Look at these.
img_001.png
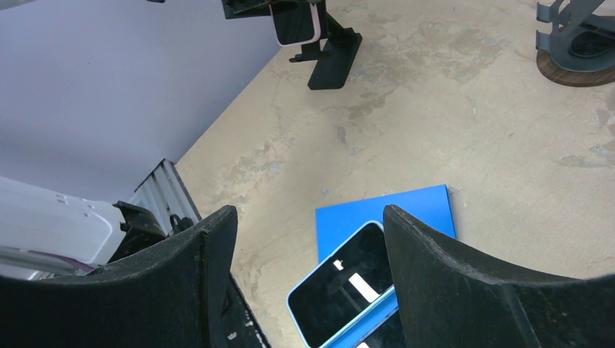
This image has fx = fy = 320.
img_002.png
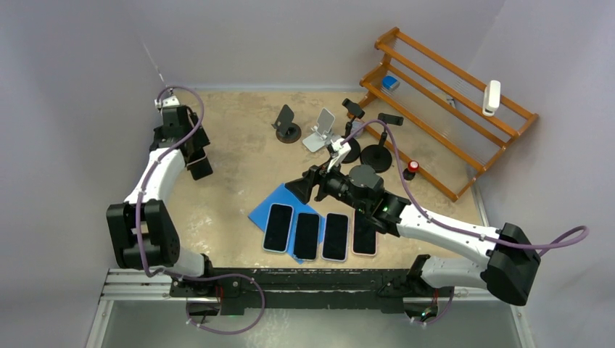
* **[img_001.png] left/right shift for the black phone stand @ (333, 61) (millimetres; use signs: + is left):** -37
